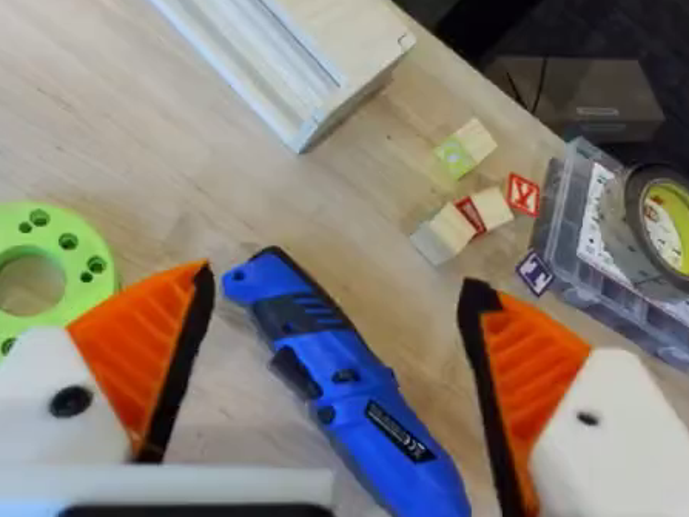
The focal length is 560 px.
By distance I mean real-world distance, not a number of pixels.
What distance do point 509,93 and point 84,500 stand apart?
1.742 m

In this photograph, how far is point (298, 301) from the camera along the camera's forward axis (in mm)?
322

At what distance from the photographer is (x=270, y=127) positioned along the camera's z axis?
1.290ft

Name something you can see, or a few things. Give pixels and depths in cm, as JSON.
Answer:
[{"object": "screwdriver", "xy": [356, 403], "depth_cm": 31.4}]

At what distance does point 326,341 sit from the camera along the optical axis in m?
0.321

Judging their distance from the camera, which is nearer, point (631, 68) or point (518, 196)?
point (518, 196)

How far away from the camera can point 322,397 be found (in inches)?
12.35

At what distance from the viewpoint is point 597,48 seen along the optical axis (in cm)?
211.0

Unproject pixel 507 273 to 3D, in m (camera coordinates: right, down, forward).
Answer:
(0.125, 0.012, 0.439)

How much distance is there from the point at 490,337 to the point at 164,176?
0.804 ft

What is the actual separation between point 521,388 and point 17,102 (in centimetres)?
31.9

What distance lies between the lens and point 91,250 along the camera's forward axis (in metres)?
0.300

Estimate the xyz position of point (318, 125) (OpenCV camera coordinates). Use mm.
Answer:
(-17, -85, 360)

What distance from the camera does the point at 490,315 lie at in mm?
188

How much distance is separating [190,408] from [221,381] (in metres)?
0.023

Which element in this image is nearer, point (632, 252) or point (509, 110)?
point (632, 252)

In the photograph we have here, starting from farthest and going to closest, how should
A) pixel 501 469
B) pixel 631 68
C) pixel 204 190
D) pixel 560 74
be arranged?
1. pixel 631 68
2. pixel 560 74
3. pixel 204 190
4. pixel 501 469

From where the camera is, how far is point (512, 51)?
1.893m
